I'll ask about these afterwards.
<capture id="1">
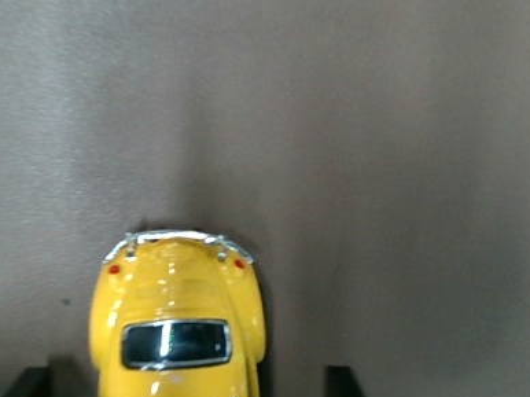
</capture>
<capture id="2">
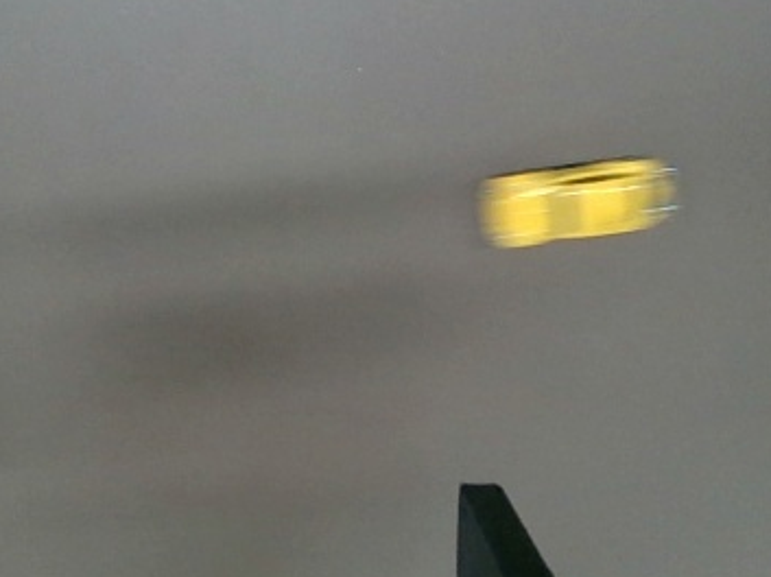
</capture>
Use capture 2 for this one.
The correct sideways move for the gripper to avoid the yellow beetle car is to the left.
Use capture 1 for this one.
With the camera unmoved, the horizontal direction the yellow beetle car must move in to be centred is right.
